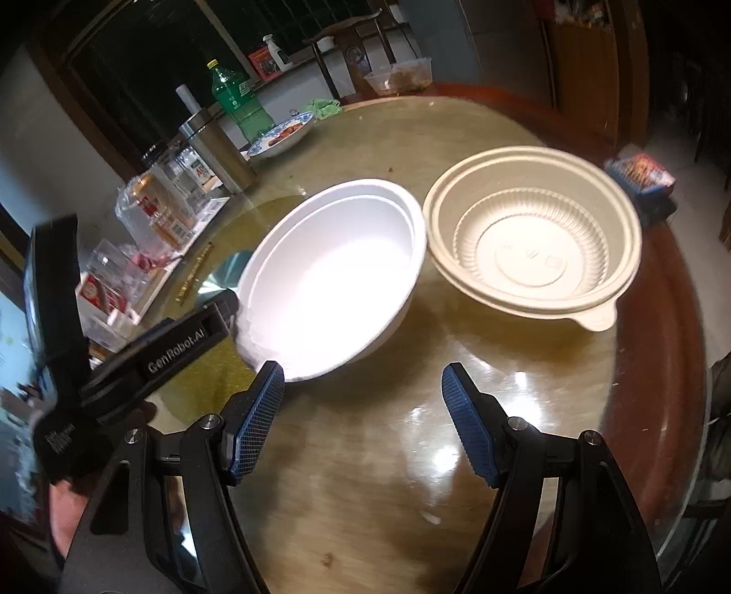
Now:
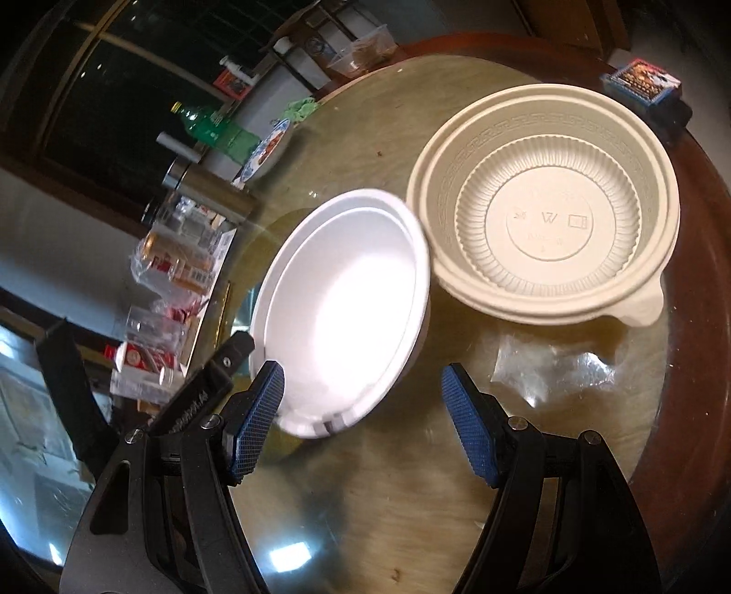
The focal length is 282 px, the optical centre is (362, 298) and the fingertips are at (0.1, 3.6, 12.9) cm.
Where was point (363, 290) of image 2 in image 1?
[354, 274]
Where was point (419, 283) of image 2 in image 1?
[408, 275]
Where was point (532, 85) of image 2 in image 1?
[546, 150]
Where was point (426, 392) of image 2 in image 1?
[383, 383]
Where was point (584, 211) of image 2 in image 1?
[561, 256]
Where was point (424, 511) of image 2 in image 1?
[367, 495]
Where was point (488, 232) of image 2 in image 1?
[478, 253]
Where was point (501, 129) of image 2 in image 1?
[511, 176]
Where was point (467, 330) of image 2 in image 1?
[428, 335]
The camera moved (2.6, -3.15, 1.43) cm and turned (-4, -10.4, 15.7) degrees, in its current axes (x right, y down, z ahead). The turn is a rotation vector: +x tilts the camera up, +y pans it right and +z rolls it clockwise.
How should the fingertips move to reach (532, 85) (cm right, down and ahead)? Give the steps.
In image 1: (546, 150)
Lens distortion: too large to triangulate
Estimated depth ~ 11.1 cm
Right of the camera ~ 10.5 cm
Down from the camera ~ -13.1 cm
Offset = (right, down, depth) - fingertips = (10.5, -13.1, 11.1) - (0.1, 3.6, 12.9) = (10.4, -16.7, -1.8) cm
Between the fingers? no
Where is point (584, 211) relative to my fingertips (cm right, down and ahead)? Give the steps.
In image 1: (561, 256)
Lens distortion: large, but it has little effect on this depth
Corrected for the turn = (561, 256) rotated by (4, 10.4, -15.7) degrees = (628, 157)
Shift in y = 157 - 211 = -54 px
Pixels from centre = 157 - 298 = -141 px
Depth = (focal length * move down - pixels from centre * move ahead) / shift = (282 * (-3.15) - (-141) * 1.43) / (-54) = (-888.3 - (-201.63)) / (-54) = -686.67 / (-54) = 12.7 cm
Right of the camera ~ 13.7 cm
Down from the camera ~ -5.4 cm
Offset = (right, down, depth) - fingertips = (13.7, -5.4, 12.7) - (0.1, 3.6, 12.9) = (13.6, -9.0, -0.2) cm
Between the fingers? no
